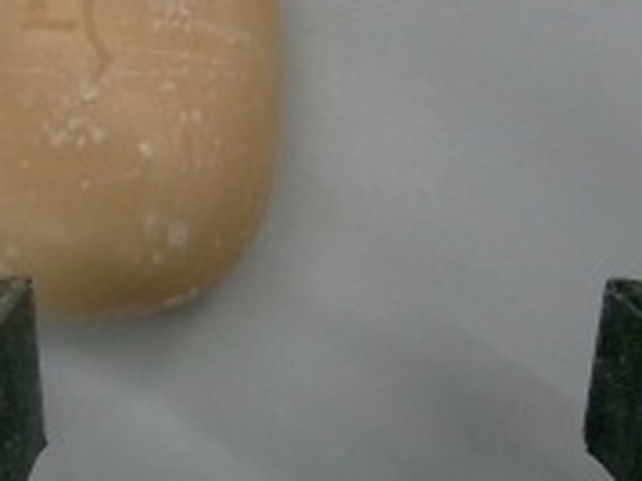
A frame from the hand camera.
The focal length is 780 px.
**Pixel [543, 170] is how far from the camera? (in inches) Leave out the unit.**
5.3

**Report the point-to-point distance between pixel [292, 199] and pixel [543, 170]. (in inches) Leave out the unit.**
1.7

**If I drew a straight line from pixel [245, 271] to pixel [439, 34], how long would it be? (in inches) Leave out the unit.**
2.1

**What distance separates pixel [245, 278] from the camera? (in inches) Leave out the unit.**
5.0

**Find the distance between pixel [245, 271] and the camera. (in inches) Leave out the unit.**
5.0

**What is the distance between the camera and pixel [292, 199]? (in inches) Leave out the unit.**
5.2

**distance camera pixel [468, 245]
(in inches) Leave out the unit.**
5.1

